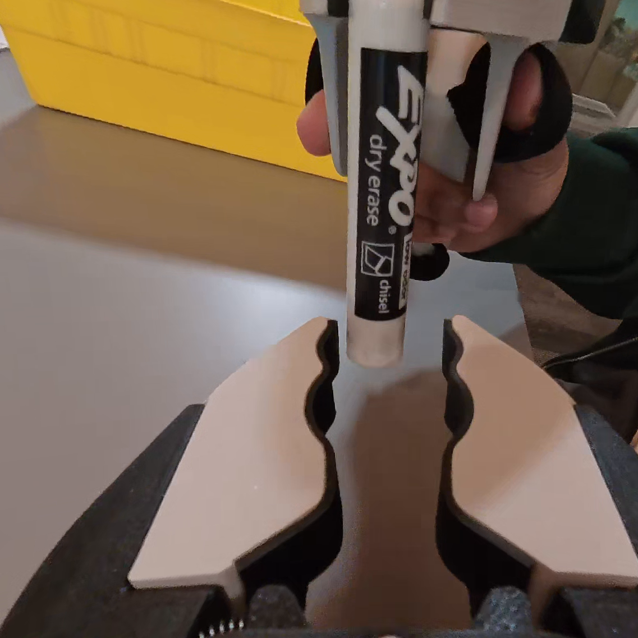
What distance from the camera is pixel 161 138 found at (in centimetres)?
38.9

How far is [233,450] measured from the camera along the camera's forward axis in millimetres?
86

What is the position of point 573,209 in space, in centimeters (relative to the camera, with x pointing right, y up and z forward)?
(14.9, 6.3, 24.7)

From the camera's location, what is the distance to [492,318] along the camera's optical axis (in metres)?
0.28

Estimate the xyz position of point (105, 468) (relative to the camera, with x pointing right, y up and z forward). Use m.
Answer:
(-0.079, -0.059, 0.185)

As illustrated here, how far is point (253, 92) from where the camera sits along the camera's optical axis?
34.6cm

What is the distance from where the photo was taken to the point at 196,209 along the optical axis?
326mm

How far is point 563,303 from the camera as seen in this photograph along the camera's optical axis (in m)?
1.54

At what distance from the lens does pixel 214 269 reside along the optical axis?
0.923 ft

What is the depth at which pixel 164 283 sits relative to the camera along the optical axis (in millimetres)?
267

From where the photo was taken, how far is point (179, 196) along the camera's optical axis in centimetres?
33.3

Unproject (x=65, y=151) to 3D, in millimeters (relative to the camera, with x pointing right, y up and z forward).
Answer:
(-165, 110, 355)
